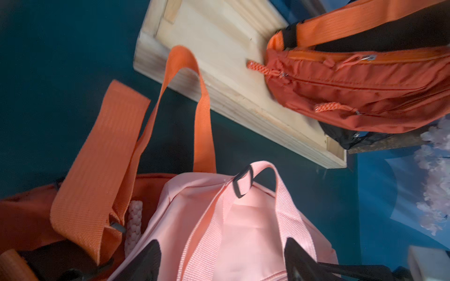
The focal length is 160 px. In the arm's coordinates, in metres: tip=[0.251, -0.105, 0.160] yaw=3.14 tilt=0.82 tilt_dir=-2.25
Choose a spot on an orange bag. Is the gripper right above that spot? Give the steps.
Orange bag: at (382, 92)
Spot straight below the gripper: (162, 202)
Error right in the picture ≈ 0.283 m
Error up in the picture ≈ 0.154 m
Picture right, in the arm's axes = (cos(yaw), sin(yaw)) = (cos(3.14), sin(3.14)) = (-1.000, 0.002)
Picture up, in the arm's axes = (-sin(yaw), cos(yaw)) = (-0.002, -1.000)
Move = error right · picture right + error up · picture up = 0.283 · (-1.000, 0.002) + 0.154 · (-0.002, -1.000) = (-0.283, -0.153) m
Target = tip + move = (0.251, -0.105) + (-0.283, -0.153) = (-0.032, -0.258) m
Length of the move = √((-0.283)² + (-0.153)²) = 0.322 m
Lined up (within 0.02 m)? 0.322 ≥ 0.02, so no
